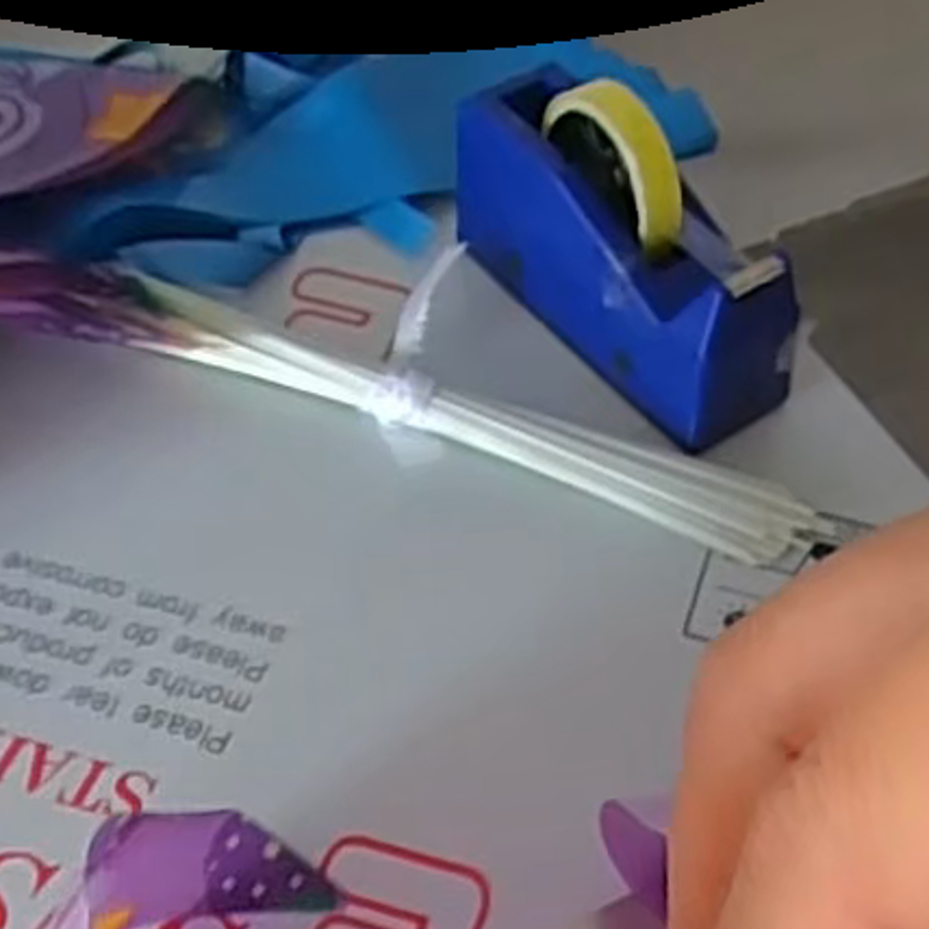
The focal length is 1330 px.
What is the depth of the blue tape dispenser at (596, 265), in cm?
67.7
